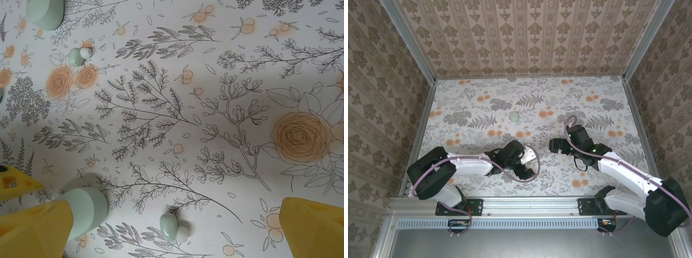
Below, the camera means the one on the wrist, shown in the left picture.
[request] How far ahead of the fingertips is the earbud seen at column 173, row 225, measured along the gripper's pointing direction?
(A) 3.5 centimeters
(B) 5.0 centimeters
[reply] B
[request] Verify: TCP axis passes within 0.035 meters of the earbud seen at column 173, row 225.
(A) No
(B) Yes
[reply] A
